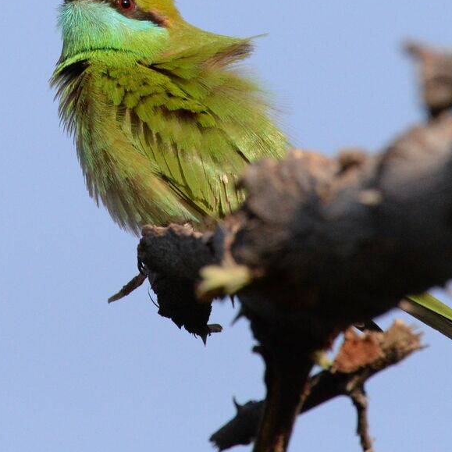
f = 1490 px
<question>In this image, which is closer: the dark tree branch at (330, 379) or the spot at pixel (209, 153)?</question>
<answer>the dark tree branch at (330, 379)</answer>
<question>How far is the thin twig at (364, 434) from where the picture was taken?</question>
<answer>around 37.4 cm</answer>
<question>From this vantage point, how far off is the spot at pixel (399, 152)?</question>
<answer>around 29.3 cm</answer>
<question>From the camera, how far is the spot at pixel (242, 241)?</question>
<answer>around 32.6 cm</answer>
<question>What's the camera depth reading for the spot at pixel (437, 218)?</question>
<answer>around 28.8 cm</answer>
